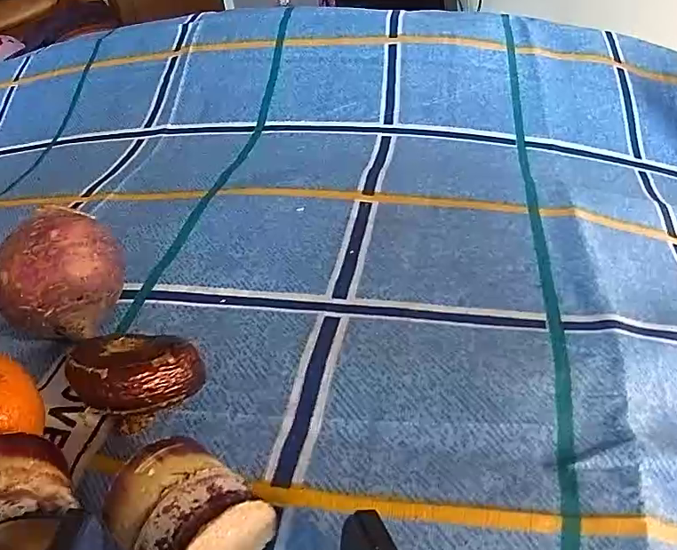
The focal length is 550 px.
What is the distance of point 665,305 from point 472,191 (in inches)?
4.17

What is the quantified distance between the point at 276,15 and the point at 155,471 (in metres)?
0.349

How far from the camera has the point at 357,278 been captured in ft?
0.685

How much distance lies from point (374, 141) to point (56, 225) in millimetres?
188

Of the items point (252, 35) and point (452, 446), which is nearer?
point (452, 446)

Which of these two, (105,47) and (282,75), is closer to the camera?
(282,75)

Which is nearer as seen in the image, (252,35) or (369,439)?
(369,439)

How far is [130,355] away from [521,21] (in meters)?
0.345

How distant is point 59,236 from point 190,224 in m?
0.083

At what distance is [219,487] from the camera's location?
109mm

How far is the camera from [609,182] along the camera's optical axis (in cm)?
27.3

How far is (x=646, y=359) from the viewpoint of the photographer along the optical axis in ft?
0.541

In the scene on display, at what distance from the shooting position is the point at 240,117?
0.332 meters

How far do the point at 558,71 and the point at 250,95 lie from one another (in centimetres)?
20.1

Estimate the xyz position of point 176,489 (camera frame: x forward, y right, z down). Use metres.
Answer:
(0.106, -0.034, 0.045)

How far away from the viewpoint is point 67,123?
14.09 inches

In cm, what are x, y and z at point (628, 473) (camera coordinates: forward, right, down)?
(13.1, 8.5, 4.9)

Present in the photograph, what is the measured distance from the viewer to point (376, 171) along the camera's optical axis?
0.906 ft

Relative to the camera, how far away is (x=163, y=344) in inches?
5.89

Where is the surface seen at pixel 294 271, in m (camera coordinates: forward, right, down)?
(0.214, -0.017, -0.001)

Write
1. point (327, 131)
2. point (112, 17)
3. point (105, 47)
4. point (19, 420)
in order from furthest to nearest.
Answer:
point (112, 17)
point (105, 47)
point (327, 131)
point (19, 420)

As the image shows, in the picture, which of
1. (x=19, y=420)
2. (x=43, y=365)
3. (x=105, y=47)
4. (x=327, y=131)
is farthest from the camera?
(x=105, y=47)

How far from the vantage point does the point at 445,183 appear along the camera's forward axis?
26.5 centimetres
